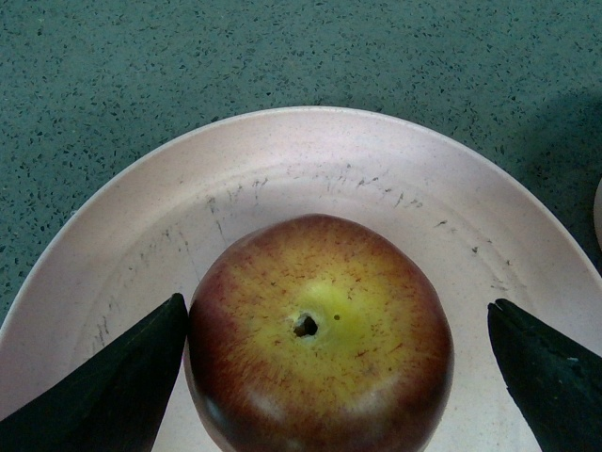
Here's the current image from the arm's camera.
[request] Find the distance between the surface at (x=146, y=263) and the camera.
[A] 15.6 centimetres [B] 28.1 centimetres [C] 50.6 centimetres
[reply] A
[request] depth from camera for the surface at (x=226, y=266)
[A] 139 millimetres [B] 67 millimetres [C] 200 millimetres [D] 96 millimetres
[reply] D
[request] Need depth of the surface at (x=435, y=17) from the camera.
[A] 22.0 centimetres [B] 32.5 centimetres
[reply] A
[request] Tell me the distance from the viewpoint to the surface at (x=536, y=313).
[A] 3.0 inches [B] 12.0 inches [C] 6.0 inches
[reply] C
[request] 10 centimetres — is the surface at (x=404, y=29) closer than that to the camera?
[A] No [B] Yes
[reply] A
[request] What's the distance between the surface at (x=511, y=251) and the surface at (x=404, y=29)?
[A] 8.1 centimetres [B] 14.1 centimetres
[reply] B
